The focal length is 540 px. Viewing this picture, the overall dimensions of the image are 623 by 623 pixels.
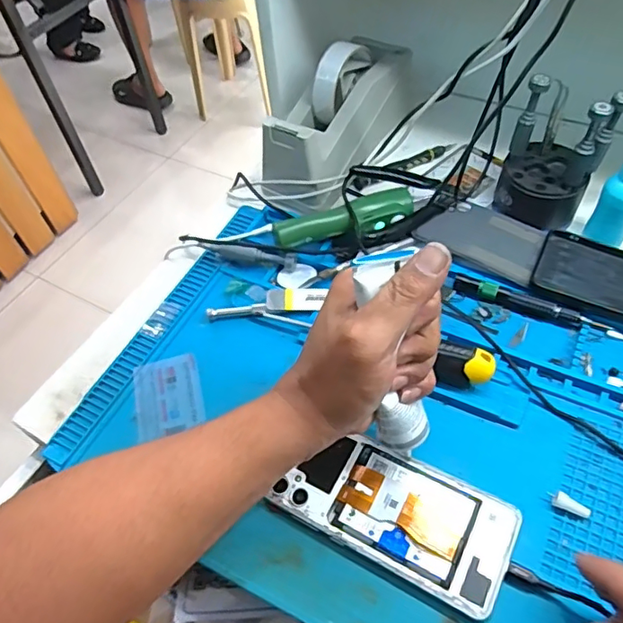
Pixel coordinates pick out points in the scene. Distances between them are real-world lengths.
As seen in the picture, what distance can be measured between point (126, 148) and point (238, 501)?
1.949m

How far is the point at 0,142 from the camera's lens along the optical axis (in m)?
1.419

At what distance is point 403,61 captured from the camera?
0.586 meters

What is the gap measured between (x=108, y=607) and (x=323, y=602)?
0.132 meters

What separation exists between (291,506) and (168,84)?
2.144 m

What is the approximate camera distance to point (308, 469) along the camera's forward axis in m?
0.391

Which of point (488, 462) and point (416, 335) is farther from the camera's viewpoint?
point (488, 462)

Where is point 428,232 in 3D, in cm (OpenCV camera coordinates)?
(11.1, -7.5, 50.9)

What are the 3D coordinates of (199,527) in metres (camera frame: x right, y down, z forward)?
(-0.064, 0.123, 0.305)

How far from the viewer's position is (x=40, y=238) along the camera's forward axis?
5.311 ft

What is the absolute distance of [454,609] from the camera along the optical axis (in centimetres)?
33.3

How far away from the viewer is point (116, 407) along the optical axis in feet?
1.448

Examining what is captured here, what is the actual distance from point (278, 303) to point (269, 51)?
263 mm

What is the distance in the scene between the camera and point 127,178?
75.04 inches

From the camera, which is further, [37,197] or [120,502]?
[37,197]

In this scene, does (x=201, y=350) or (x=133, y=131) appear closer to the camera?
(x=201, y=350)

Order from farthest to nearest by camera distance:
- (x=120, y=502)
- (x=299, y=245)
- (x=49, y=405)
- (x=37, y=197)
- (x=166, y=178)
1. (x=166, y=178)
2. (x=37, y=197)
3. (x=299, y=245)
4. (x=49, y=405)
5. (x=120, y=502)

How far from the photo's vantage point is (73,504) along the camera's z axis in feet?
0.989

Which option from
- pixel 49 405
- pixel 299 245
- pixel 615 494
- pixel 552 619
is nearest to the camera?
pixel 552 619

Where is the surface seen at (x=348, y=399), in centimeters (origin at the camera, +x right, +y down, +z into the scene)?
(2.1, 5.0, 30.4)

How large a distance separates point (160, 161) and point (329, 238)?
1.601 m

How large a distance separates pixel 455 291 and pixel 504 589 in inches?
9.61

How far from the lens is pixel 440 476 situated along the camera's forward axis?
38.3 centimetres
